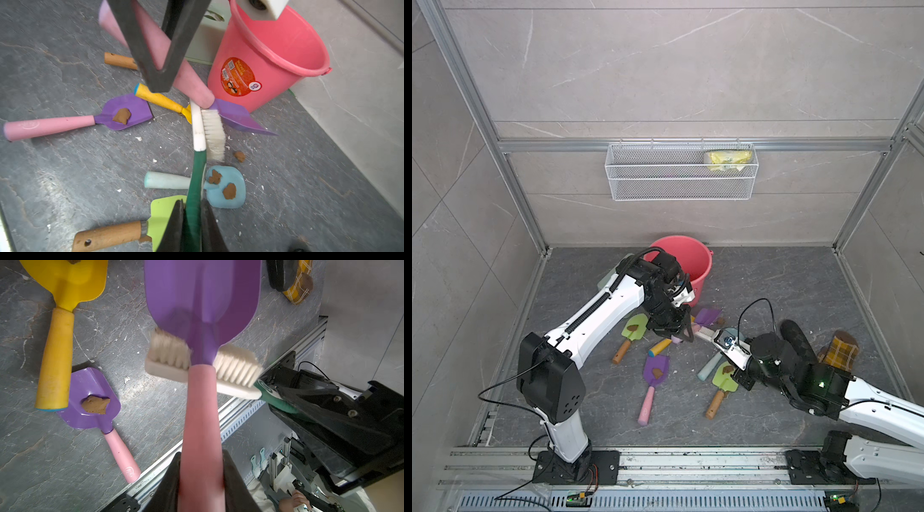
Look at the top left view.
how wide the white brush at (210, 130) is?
16 millimeters

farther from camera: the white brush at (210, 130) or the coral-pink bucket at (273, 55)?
The coral-pink bucket

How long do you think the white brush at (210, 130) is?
44 millimeters

